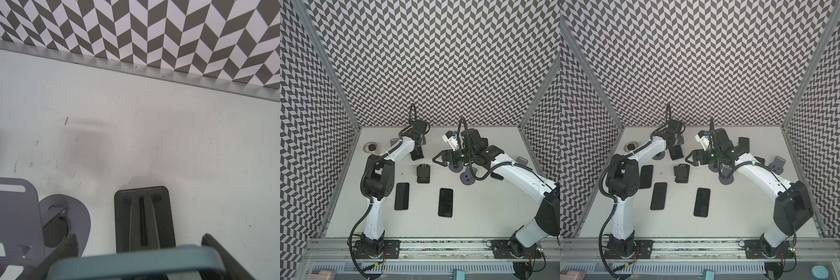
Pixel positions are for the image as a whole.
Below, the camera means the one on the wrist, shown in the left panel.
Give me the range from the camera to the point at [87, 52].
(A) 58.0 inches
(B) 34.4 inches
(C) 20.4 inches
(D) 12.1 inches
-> (D) 12.1 inches
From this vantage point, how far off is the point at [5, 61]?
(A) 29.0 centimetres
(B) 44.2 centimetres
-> (A) 29.0 centimetres
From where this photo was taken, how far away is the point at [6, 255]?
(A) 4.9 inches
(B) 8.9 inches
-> (A) 4.9 inches
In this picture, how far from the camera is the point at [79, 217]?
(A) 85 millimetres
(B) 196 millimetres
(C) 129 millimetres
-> (B) 196 millimetres
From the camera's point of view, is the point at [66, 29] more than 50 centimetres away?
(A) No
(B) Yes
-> (A) No
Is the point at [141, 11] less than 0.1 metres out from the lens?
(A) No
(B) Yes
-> (A) No
